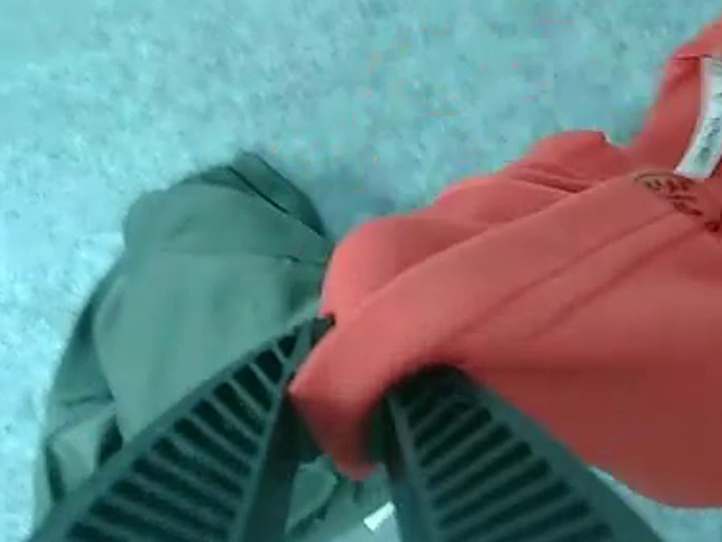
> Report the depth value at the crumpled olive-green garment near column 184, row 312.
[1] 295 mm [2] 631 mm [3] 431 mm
1
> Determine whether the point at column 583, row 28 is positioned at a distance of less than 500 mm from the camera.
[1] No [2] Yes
2
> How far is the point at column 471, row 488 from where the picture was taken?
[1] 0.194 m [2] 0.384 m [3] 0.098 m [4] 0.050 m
3
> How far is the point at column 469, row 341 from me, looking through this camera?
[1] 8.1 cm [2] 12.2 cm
2
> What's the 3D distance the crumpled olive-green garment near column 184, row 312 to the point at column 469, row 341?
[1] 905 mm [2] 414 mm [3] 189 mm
3
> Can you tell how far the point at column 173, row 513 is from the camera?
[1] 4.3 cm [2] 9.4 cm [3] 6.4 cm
2
